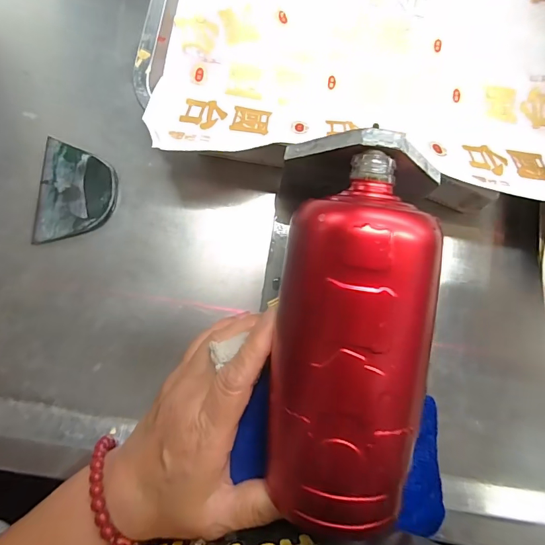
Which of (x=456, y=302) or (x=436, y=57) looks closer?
(x=436, y=57)

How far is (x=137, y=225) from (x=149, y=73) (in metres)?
0.117

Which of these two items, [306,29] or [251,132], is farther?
[306,29]

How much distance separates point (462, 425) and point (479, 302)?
0.097 metres

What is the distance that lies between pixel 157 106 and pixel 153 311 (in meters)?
0.154

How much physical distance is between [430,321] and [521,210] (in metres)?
0.224

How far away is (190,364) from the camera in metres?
0.273

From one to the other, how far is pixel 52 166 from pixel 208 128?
14.8 cm

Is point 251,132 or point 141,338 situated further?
point 141,338

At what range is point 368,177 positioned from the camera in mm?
218

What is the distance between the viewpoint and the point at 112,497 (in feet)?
0.864

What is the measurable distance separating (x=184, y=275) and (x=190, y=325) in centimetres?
3.9

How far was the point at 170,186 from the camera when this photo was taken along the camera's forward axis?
0.332 m

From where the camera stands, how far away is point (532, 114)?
0.971ft

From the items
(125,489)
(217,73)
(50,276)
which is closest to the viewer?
(125,489)

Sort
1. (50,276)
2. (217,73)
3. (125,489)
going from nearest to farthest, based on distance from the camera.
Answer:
(125,489), (217,73), (50,276)

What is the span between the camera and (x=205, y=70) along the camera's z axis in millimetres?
288

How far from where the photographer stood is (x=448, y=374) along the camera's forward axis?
33.5 centimetres

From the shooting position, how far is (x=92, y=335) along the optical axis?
0.322 m

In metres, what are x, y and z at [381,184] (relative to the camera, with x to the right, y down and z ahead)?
(0.059, -0.049, 0.216)

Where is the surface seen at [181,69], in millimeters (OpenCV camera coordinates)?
(-67, -149, 284)

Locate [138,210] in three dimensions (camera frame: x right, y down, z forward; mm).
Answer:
(-108, -52, 329)

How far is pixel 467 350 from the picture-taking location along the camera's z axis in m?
0.338
